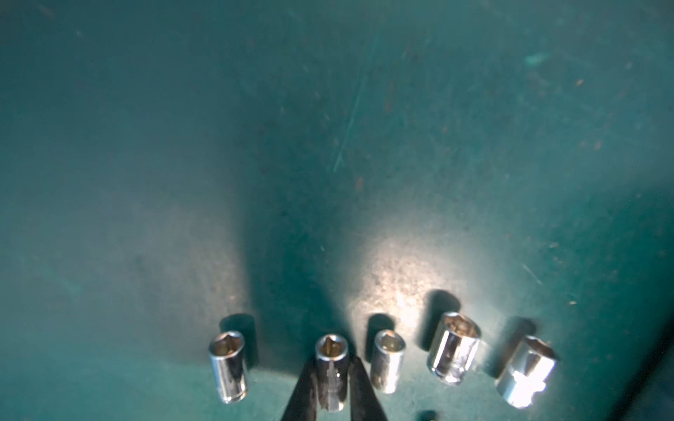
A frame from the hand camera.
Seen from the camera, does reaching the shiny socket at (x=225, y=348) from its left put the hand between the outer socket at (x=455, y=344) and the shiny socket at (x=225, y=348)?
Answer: no
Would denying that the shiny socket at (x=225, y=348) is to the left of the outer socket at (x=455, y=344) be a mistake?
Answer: yes
